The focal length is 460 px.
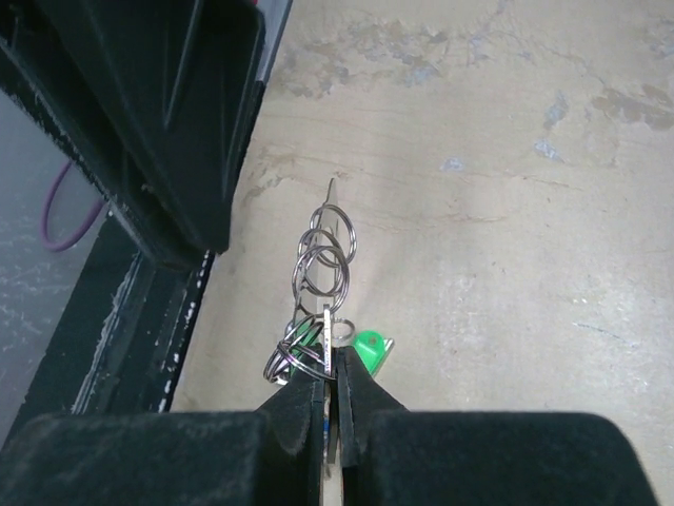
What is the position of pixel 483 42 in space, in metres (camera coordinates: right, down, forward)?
(0.134, -0.191, 0.416)

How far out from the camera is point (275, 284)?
0.338 meters

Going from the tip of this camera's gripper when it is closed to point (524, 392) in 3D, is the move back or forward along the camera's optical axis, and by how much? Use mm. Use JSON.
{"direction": "forward", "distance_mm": 116}

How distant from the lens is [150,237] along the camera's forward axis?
0.132m

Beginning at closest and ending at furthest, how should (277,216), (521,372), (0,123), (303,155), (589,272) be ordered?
1. (521,372)
2. (589,272)
3. (277,216)
4. (303,155)
5. (0,123)

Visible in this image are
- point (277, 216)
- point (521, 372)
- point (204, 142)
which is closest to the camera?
point (204, 142)

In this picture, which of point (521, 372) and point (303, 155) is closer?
point (521, 372)

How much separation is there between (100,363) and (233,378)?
104mm

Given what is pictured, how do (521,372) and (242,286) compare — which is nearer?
(521,372)

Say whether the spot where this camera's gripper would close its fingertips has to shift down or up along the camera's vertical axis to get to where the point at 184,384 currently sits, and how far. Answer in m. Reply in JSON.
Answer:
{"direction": "down", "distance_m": 0.062}

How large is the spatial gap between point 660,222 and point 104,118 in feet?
1.066

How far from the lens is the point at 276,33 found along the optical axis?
1.608 feet

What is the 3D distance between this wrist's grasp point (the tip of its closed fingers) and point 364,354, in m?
0.148

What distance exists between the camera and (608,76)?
36.6 cm

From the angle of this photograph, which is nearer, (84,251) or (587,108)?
(587,108)

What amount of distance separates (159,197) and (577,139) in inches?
12.80

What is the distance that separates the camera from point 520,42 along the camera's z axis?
1.332ft

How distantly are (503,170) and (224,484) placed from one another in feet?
1.144

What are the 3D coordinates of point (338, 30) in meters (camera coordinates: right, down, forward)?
(0.001, -0.230, 0.473)

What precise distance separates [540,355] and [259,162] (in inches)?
10.62

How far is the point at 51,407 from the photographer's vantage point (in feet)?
1.046

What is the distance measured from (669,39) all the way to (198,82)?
410 mm

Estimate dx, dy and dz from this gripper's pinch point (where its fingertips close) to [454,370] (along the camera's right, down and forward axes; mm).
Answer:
(73, 44, 131)

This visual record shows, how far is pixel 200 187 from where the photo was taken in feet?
0.420

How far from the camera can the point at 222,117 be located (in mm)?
142

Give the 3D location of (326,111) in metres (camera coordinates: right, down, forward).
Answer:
(-0.009, -0.128, 0.417)

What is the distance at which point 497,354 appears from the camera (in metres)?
0.277
